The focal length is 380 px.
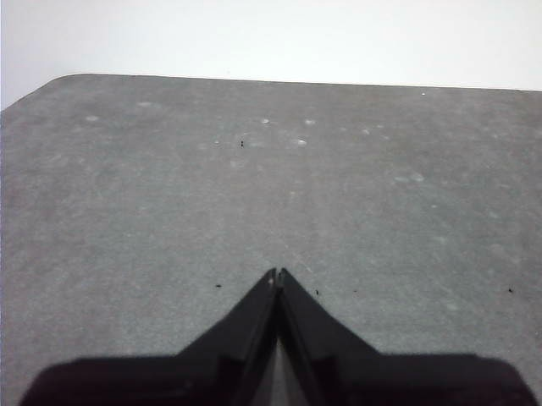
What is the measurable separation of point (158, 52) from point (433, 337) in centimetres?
65.7

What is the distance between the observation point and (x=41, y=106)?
567 millimetres

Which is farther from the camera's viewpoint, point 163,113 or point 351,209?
point 163,113

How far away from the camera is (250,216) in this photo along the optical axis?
356 millimetres

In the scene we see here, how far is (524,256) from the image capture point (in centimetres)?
32.6

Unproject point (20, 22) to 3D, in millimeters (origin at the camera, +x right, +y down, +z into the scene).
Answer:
(-448, -318, 670)

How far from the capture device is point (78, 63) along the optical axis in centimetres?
71.0

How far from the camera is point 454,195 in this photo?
0.41 meters

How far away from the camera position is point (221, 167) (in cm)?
43.5

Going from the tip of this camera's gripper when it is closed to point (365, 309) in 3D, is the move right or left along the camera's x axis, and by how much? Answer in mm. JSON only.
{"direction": "right", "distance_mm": 62}

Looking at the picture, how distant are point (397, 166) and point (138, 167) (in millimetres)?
297

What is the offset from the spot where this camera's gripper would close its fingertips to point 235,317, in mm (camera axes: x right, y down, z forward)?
(-10, 1, -37)

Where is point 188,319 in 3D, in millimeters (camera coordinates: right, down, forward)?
(-59, 77, 256)

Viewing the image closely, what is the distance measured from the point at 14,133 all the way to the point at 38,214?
20.9 cm

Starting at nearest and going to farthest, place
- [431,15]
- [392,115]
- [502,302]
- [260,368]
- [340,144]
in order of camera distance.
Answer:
[260,368] → [502,302] → [340,144] → [392,115] → [431,15]

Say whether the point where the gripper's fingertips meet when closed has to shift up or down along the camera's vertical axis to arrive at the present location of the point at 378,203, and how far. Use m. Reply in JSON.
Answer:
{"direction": "up", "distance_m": 0.027}

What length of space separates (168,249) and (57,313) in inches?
3.48

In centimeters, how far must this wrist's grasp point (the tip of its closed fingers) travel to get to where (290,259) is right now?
17.8

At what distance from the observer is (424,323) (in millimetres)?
262

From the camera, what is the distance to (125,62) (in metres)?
0.71

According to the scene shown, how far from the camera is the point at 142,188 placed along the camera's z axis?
389 millimetres

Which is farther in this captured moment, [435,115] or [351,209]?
[435,115]

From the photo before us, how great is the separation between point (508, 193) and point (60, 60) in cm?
75.1

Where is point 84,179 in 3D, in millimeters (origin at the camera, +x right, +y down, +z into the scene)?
(-199, -25, 399)

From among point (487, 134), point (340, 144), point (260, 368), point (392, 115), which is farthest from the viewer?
point (392, 115)

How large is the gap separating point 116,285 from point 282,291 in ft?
0.68

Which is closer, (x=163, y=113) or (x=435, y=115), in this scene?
(x=163, y=113)
